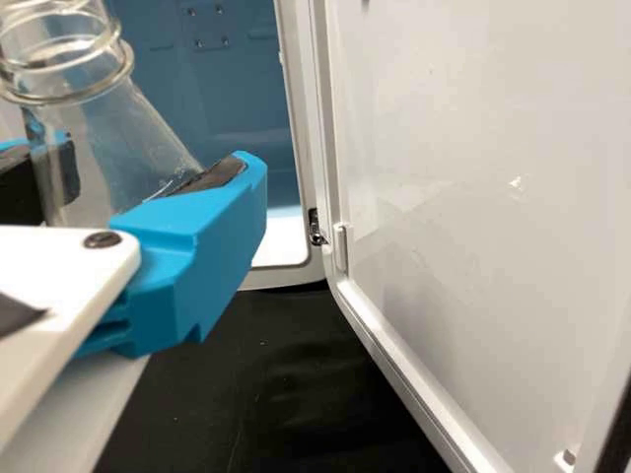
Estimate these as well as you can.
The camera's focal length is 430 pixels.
From the lens, the spot at [378, 16] is about 18 cm away.
The depth of the spot at [373, 157] is 22 cm.
The front-to-back separation from the spot at [443, 142] back to the spot at [233, 131] is 37 cm.
Comparing the spot at [521, 168] and the spot at [579, 110], the more distant object is the spot at [521, 168].
Straight-line distance, the spot at [579, 110] to the spot at [373, 157]: 12 cm.
Seen from the camera, the spot at [520, 252] lies at a depth of 14 cm.
The spot at [521, 168] lies at a distance from the spot at [233, 131] of about 45 cm.
